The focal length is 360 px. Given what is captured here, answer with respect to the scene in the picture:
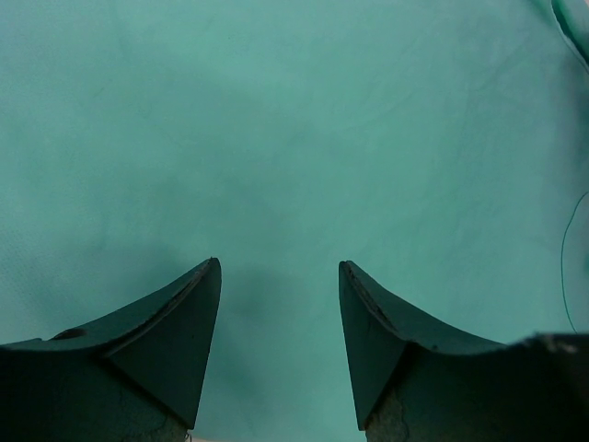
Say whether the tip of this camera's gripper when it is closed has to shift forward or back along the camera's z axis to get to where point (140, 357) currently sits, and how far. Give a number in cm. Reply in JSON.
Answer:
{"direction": "back", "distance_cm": 7.7}

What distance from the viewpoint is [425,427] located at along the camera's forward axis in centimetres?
6.0

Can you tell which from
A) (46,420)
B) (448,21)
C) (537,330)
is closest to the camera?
(46,420)

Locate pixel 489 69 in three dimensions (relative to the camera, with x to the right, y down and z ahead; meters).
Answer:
(0.178, -0.141, 0.324)

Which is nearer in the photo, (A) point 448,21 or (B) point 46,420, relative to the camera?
(B) point 46,420

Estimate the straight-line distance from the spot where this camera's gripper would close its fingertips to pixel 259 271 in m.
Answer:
0.07

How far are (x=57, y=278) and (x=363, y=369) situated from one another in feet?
0.47

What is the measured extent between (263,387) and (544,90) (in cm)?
39.4

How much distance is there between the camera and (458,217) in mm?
297

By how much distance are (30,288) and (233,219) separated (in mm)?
100

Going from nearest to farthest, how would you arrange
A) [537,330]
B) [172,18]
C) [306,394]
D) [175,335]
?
[175,335] → [172,18] → [306,394] → [537,330]

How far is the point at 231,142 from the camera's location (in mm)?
207

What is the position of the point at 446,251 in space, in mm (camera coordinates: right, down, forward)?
(123, 21, 289)

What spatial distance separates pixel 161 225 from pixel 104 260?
32 mm

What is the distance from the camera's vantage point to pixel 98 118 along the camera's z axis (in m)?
0.17

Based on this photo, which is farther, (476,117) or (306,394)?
(476,117)

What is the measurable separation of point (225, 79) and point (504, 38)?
289 millimetres

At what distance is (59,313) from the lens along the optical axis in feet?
0.54

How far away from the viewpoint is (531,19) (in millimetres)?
360

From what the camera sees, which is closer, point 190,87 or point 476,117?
point 190,87

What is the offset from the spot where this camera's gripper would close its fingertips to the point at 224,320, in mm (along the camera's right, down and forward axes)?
(-33, 36, 51)

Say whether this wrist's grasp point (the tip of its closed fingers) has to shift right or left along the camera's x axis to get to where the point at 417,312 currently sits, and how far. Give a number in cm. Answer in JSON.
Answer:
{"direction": "right", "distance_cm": 3.6}

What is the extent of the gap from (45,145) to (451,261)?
28.1cm

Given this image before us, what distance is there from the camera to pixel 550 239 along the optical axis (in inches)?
14.36

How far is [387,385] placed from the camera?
0.241 feet

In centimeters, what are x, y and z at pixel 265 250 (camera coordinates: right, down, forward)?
(-1.6, 1.5, 21.4)

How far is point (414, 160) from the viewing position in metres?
0.28
